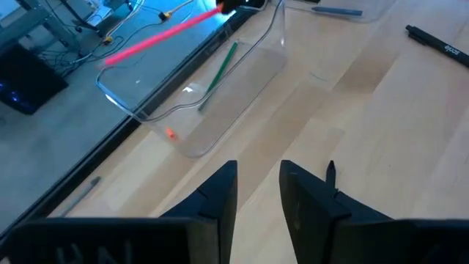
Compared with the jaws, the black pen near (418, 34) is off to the right.
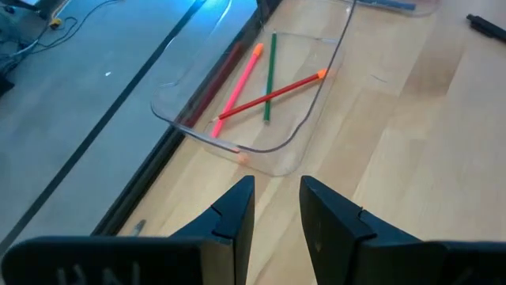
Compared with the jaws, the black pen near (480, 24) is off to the right.
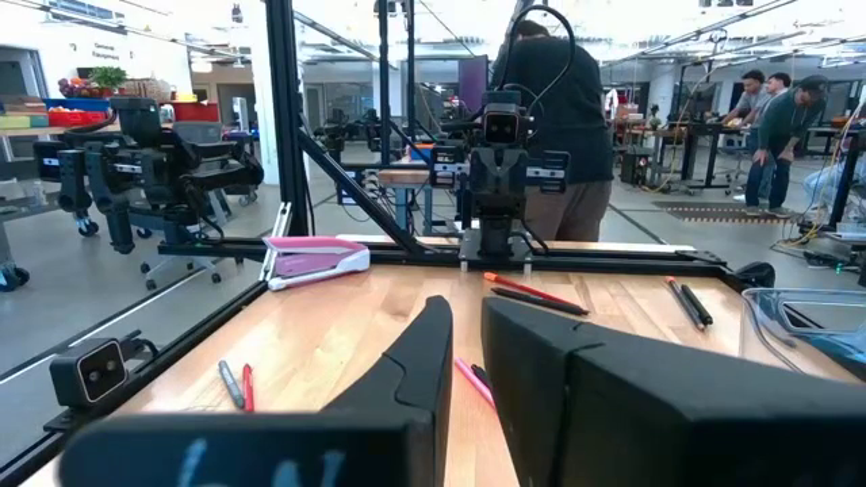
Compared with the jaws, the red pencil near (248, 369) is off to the left.
